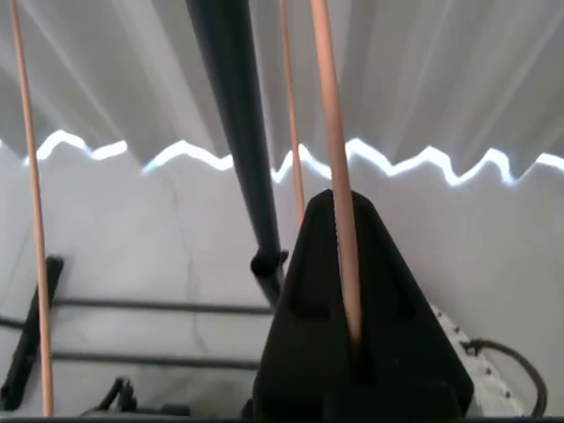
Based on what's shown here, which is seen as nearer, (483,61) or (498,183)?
(483,61)

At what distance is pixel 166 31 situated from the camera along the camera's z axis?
817mm

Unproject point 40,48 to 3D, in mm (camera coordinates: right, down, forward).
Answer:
(-562, -379, 913)

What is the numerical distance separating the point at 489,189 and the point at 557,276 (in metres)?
0.32

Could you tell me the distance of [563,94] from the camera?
0.86m

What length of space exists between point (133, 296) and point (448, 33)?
3.391ft

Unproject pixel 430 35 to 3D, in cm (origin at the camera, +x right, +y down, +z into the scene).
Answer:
(30.5, -36.0, 75.8)

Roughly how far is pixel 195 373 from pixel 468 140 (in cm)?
99.7

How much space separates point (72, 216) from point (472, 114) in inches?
47.47

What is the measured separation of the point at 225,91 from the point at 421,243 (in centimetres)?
107.3

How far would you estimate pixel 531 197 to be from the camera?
1167mm

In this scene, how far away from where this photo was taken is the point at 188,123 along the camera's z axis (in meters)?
1.13

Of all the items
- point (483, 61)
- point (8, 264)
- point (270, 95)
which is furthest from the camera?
point (8, 264)

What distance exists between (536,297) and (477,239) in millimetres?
228

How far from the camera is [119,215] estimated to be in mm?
1207

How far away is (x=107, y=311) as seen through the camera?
3.578 feet

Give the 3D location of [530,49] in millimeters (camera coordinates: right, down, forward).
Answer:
(522, -339, 760)

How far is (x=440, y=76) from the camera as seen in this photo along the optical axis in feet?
2.81

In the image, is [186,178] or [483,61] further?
[186,178]

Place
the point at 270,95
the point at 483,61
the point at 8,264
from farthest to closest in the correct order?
1. the point at 8,264
2. the point at 270,95
3. the point at 483,61

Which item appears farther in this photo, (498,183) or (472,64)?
(498,183)

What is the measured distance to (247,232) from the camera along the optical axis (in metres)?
1.16

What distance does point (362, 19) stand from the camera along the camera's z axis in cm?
74.4
